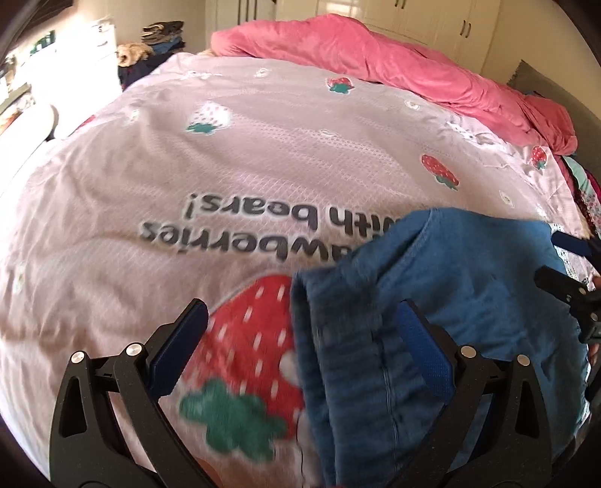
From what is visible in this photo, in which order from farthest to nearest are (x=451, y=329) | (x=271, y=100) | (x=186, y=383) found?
(x=271, y=100) > (x=451, y=329) > (x=186, y=383)

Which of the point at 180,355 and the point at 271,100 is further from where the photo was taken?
the point at 271,100

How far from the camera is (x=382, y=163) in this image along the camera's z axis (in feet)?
0.770

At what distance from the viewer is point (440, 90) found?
1.574 feet

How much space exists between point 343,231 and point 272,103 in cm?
22.9

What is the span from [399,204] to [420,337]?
0.483ft

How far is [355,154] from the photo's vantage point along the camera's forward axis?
0.768 ft

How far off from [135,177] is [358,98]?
36.4 centimetres

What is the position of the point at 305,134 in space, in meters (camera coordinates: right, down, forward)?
(0.006, -0.117, 0.242)

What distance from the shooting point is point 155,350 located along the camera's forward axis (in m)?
0.065

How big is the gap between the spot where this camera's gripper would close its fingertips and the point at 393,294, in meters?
0.057

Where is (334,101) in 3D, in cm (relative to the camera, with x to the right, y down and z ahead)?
(5.5, -22.1, 32.2)

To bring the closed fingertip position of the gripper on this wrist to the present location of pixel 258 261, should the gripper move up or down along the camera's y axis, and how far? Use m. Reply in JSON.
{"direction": "up", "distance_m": 0.020}

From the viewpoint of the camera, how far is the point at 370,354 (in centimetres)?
10.9

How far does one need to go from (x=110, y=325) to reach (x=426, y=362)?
17.9cm

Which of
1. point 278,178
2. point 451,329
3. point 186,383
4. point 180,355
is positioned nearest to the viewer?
point 180,355

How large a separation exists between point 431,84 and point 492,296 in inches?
24.99

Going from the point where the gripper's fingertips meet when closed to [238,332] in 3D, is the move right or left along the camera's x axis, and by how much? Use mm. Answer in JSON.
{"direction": "left", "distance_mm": 36}

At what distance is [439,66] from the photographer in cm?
47.4

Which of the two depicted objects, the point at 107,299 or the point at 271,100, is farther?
the point at 271,100

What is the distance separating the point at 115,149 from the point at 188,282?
21.5 cm

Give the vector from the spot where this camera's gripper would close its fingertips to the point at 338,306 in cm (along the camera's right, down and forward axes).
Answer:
(2.1, 0.2, -0.9)

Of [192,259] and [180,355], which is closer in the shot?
[180,355]

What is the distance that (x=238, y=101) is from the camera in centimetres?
28.2

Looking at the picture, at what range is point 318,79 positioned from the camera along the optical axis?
1.196 ft

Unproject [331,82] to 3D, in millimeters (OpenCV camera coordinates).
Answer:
(59, -297, 364)

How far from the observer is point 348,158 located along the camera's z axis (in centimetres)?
22.8
